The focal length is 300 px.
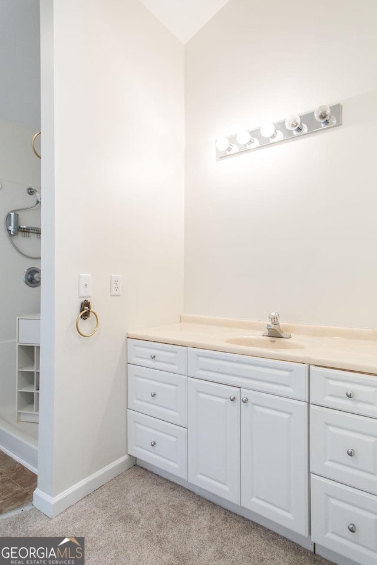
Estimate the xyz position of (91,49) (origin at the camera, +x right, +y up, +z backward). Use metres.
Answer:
(-0.49, 1.18, -1.53)

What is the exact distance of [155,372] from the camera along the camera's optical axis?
5.33 feet

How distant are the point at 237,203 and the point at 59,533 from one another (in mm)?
1905

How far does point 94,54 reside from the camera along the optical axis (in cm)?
155

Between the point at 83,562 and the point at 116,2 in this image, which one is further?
the point at 116,2

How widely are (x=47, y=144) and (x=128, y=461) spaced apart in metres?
1.73

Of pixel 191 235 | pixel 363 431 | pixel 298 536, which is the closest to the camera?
pixel 363 431

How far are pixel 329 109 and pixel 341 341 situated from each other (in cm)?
119

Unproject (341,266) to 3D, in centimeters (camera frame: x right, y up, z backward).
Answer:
(79, 8, -158)

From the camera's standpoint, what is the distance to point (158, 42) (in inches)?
78.0

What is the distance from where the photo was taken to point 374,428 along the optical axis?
1.01 metres

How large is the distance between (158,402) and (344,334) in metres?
1.03

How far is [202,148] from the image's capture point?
212cm

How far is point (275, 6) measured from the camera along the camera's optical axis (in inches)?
70.4

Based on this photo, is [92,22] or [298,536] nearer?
[298,536]

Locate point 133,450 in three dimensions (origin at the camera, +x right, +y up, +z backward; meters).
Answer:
(-0.31, -0.96, -1.73)

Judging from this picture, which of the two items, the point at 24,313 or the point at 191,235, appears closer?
the point at 191,235

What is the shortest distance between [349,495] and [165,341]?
0.97m

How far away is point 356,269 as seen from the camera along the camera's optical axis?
154 cm

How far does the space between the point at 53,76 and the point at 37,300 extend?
1.87 m

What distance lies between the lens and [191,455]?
58.2 inches

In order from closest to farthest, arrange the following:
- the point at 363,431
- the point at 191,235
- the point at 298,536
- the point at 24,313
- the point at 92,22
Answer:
the point at 363,431 → the point at 298,536 → the point at 92,22 → the point at 191,235 → the point at 24,313

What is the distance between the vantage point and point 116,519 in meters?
1.35
